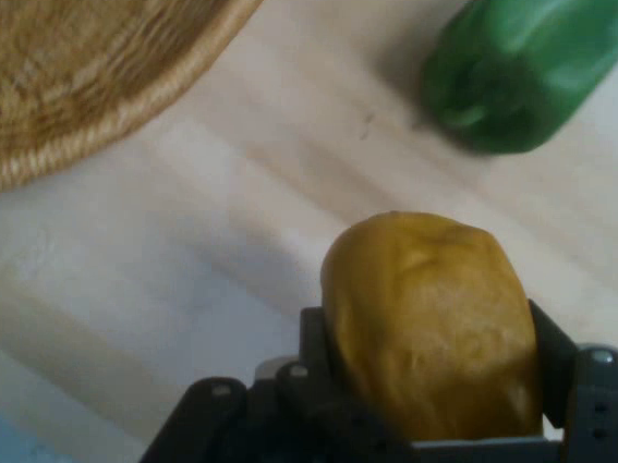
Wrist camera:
Looking at this photo, what's the depth of the basket @ [82, 63] (cm)? Leave out the unit.
25
Looking at this photo, what's the depth of the spot at pixel [523, 73] (cm)? Leave out the unit.
23
Looking at this photo, what's the depth of the spot at pixel [208, 170] (cm)? Leave out the unit.
26
